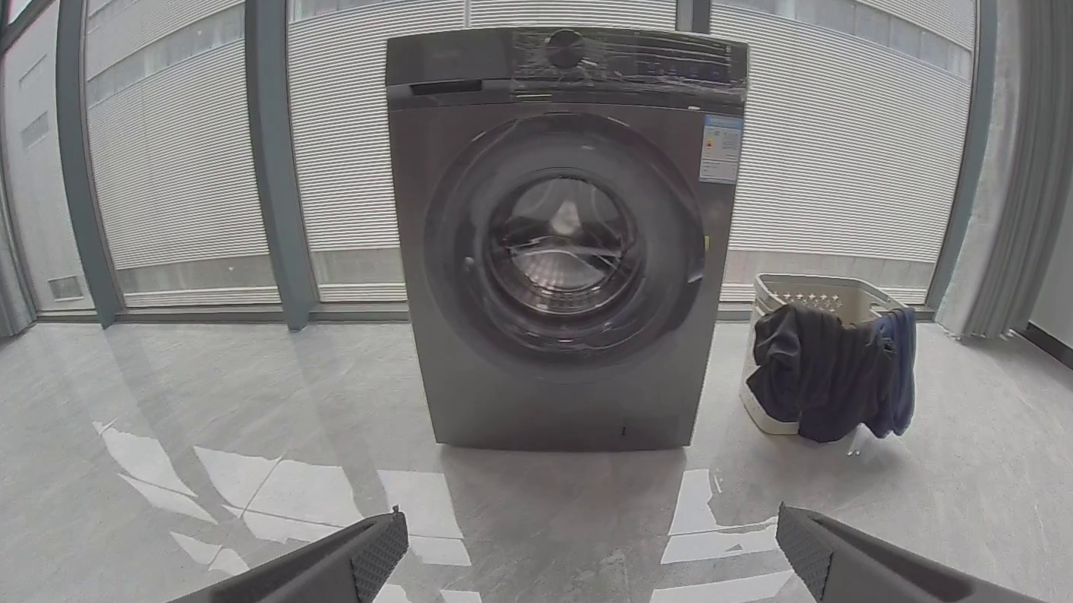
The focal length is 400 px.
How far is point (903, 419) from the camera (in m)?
0.789
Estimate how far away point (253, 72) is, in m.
0.960
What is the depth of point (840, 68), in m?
1.194
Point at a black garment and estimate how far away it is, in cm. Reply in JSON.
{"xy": [824, 374], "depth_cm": 75.6}
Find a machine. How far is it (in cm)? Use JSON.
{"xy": [561, 167], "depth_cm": 60.7}
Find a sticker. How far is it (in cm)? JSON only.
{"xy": [723, 131], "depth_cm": 57.9}
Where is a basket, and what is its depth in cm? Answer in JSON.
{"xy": [854, 301], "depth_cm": 99.1}
